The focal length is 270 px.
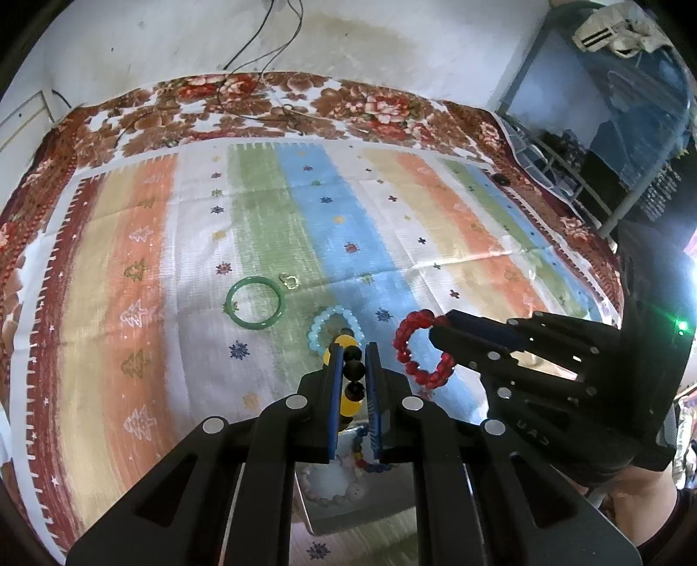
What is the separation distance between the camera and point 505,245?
0.565 m

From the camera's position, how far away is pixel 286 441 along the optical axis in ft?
0.201

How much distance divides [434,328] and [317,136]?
2.077 ft

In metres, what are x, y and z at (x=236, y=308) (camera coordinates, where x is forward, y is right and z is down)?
(0.301, -0.140, 0.025)

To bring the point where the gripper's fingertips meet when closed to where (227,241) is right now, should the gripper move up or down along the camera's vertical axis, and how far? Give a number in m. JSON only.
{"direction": "up", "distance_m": 0.100}

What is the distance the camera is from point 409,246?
44.9 cm

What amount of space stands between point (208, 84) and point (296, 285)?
0.842 m

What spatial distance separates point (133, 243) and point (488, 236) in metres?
0.701

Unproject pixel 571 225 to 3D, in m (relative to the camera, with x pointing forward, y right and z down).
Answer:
(0.774, 0.862, -0.245)

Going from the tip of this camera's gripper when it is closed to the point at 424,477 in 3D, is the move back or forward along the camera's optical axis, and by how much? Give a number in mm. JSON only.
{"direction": "back", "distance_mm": 82}

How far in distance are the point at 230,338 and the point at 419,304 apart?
0.261 metres

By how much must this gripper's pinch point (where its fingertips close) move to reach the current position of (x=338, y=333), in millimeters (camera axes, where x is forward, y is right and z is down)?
(192, -17, 21)

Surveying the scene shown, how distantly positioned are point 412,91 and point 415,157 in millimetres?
543

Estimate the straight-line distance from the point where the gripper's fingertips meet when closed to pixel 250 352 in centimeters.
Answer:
18.9

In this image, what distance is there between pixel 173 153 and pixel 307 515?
2.205 ft

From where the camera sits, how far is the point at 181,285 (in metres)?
0.291

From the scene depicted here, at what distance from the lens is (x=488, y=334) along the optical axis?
15.5cm

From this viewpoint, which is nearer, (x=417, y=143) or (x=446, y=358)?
(x=446, y=358)

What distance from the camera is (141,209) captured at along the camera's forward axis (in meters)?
0.335

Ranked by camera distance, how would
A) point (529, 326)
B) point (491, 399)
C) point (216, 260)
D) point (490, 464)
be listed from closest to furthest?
point (490, 464)
point (491, 399)
point (529, 326)
point (216, 260)

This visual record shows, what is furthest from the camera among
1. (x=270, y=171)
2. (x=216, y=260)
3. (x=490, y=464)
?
(x=270, y=171)

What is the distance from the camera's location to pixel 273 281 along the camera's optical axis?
1.105 ft

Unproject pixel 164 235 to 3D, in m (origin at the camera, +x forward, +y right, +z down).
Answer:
(0.322, -0.282, -0.077)

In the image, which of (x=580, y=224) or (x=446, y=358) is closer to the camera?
(x=446, y=358)

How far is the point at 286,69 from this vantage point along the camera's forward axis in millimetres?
711

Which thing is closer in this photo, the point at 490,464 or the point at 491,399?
the point at 490,464

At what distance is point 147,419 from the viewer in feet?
0.614
